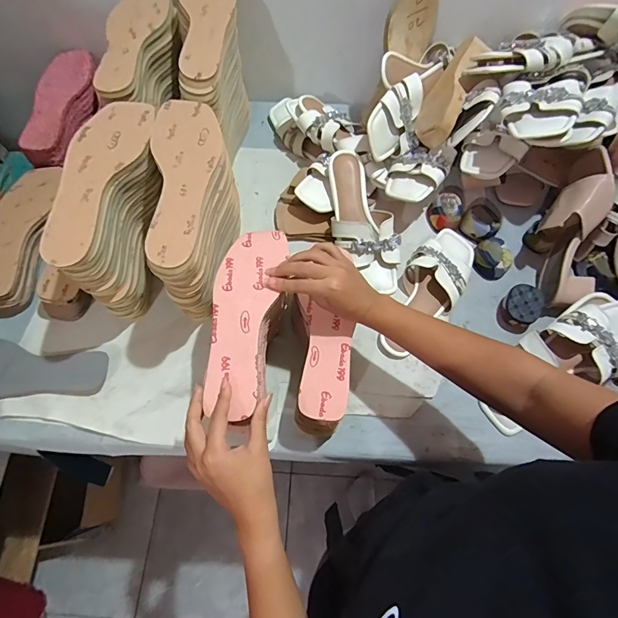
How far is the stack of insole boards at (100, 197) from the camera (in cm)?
53.6
